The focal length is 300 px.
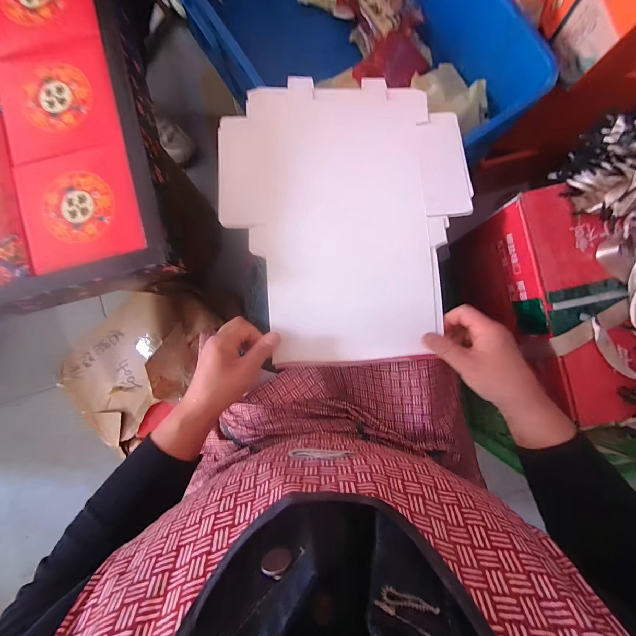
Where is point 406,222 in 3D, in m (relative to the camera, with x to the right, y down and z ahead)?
(0.106, -0.115, 0.357)

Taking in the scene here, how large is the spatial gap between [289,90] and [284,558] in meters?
0.473

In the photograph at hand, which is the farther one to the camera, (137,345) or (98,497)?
(137,345)

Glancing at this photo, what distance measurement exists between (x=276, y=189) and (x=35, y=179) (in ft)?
0.860

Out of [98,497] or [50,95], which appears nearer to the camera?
[98,497]

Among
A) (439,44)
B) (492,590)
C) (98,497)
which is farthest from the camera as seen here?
(439,44)

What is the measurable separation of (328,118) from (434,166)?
147 mm

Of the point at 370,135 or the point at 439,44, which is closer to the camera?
the point at 370,135

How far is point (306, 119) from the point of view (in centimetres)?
37.2

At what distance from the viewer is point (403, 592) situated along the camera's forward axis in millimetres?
148

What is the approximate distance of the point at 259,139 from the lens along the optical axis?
360 mm

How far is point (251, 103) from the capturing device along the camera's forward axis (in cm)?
37.1

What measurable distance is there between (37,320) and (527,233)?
47.96 inches

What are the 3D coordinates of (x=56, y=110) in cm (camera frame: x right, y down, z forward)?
(-29.4, -23.3, 33.3)

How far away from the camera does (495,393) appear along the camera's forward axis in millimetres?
293

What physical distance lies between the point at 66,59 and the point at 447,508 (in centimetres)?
57.2

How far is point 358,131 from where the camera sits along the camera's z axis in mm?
379

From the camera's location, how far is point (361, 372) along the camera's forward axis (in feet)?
1.245

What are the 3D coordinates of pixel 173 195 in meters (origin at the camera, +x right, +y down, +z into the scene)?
(-0.259, -0.221, 0.533)

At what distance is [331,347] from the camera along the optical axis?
35.9 cm

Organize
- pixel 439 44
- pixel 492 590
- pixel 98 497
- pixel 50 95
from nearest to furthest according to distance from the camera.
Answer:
pixel 492 590
pixel 98 497
pixel 50 95
pixel 439 44

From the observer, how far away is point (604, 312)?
332mm

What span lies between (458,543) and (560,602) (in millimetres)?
46
